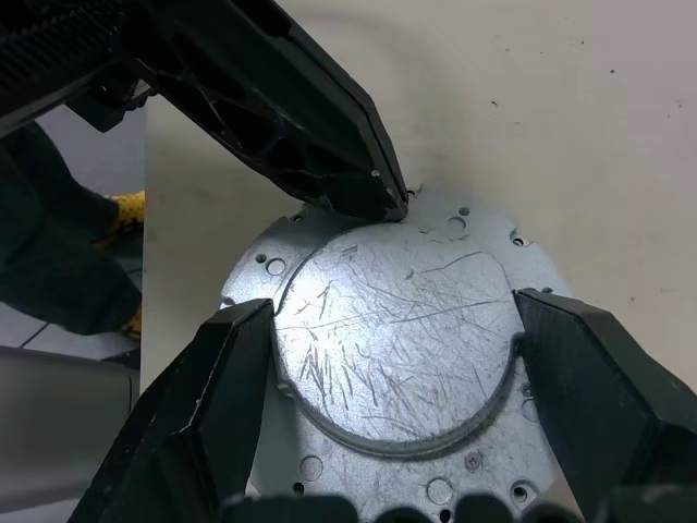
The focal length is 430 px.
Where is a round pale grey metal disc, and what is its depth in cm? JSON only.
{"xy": [398, 320], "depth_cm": 9.7}
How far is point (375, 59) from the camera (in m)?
0.191
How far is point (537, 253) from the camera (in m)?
0.106
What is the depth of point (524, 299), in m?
0.094
